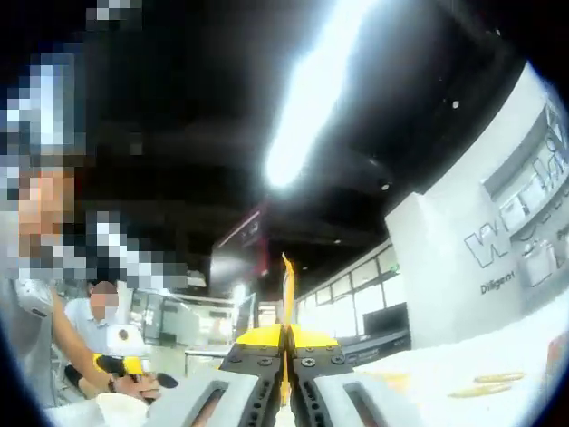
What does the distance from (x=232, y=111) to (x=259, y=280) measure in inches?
69.24

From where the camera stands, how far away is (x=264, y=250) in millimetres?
792

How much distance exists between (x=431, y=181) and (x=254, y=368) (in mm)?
3286

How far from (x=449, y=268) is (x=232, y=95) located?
3.226 m

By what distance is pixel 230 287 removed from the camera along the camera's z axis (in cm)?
95.4

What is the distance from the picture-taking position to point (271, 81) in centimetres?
152.9

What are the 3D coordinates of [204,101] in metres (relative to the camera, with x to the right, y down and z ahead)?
(-0.833, -1.196, 1.631)

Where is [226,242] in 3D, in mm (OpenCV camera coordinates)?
(-361, 177, 1154)

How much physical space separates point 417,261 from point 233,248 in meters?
2.597

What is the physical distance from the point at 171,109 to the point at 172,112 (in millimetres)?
48

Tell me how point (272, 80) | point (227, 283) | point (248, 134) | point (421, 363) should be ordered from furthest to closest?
point (248, 134)
point (272, 80)
point (227, 283)
point (421, 363)

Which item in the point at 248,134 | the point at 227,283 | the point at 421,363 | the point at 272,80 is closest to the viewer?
the point at 421,363

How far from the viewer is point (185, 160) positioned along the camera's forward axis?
2.151 m

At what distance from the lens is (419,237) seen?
7.604 feet

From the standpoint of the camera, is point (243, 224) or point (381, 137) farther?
point (381, 137)

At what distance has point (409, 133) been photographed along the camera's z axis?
1917 mm

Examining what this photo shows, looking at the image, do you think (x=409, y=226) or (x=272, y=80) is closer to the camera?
(x=272, y=80)

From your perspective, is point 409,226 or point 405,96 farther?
point 409,226

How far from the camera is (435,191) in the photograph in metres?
2.162

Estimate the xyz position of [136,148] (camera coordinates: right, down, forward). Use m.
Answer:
(-1.926, -0.915, 1.848)

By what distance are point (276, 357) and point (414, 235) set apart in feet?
10.133

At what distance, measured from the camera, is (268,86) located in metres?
1.578

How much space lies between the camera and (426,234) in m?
2.220
